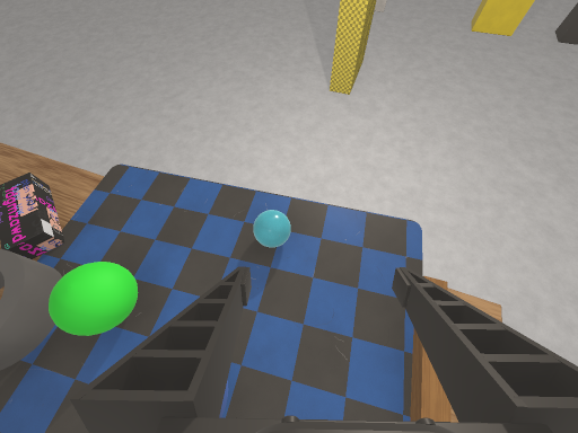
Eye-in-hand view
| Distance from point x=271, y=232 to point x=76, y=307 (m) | 0.18 m |
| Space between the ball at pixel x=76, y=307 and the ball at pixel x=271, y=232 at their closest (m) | 0.13 m |
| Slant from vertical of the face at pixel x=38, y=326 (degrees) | 0 degrees |
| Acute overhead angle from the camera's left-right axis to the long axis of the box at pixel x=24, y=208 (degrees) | 54 degrees |
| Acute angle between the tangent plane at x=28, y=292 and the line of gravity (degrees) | 1 degree |
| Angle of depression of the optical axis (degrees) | 60 degrees |
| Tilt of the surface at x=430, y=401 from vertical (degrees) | 90 degrees |
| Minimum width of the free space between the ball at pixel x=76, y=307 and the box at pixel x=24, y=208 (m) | 0.08 m |
